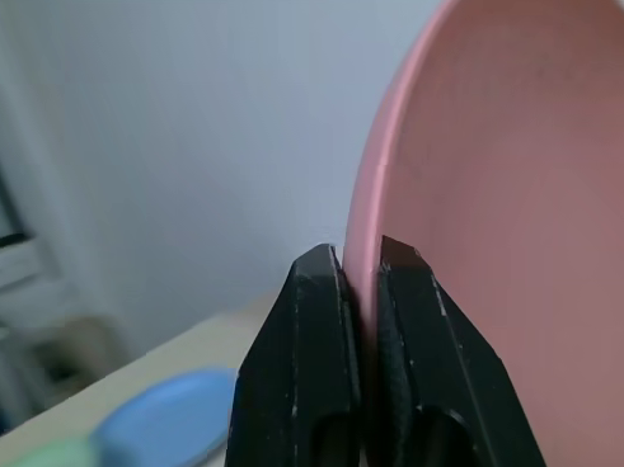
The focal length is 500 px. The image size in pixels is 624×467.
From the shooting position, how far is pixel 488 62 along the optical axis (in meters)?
0.127

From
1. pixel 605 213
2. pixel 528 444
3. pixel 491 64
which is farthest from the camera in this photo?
pixel 605 213

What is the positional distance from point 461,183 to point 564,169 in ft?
0.191

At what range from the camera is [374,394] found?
0.071 m

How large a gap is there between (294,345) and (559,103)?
0.438 feet

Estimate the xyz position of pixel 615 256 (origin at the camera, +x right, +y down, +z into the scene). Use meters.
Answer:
(0.108, 0.008, 0.179)

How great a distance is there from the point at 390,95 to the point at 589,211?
0.388 feet

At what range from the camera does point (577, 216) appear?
0.168 m

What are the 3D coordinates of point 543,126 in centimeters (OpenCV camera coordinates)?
(7.1, -3.3, 15.4)

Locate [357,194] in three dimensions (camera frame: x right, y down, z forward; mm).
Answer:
(8, -7, 84)

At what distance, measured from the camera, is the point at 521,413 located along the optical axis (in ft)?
0.204

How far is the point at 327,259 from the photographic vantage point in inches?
3.12

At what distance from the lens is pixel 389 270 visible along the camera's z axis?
7.6 cm

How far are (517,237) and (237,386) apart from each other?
4.21 inches

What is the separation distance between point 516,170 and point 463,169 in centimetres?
2.8

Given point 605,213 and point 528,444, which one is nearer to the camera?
point 528,444

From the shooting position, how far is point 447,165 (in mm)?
122

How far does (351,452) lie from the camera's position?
6.2cm

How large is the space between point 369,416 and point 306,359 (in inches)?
0.59

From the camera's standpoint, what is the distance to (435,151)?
0.386ft

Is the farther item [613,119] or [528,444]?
[613,119]

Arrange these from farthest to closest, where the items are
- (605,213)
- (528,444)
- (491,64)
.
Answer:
1. (605,213)
2. (491,64)
3. (528,444)
